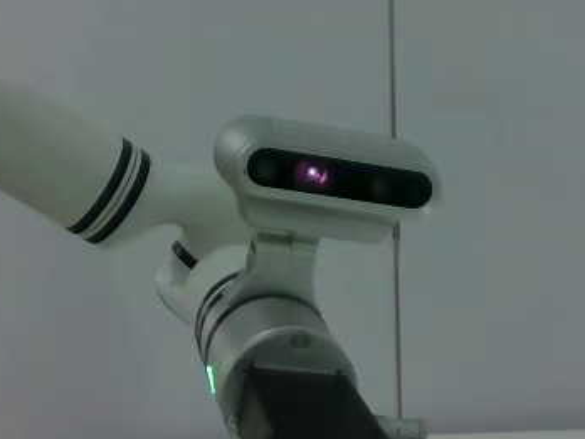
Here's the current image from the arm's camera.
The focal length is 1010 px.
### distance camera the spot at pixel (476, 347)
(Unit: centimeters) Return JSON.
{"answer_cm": 84.2}

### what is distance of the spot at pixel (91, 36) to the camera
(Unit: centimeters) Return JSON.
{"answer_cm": 74.8}

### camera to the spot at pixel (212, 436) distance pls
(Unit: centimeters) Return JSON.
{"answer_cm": 83.1}

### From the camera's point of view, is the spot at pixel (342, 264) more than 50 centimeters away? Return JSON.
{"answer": true}

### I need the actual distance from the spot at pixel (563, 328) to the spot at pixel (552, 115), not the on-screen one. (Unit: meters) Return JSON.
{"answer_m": 0.180}

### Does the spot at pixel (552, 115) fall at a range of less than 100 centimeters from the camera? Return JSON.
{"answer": true}

